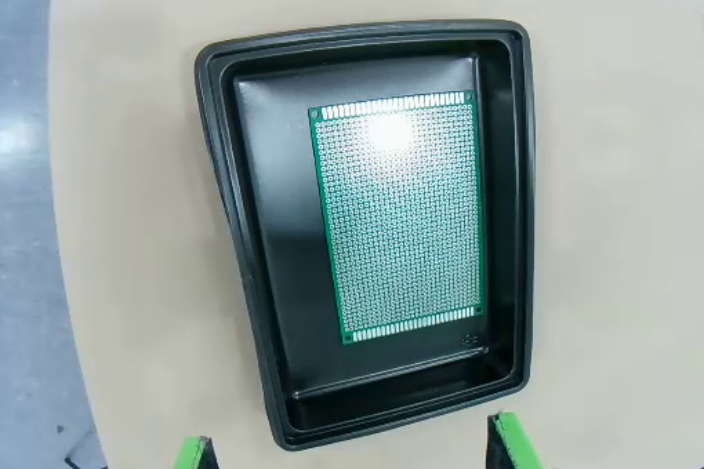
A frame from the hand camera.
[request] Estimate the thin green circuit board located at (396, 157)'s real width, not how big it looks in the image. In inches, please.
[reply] About 3.1 inches.
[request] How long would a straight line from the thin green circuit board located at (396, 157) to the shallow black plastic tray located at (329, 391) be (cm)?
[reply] About 12.5 centimetres.
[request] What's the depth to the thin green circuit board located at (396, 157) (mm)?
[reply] About 225 millimetres.
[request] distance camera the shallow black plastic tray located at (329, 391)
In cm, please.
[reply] About 26.1 centimetres.
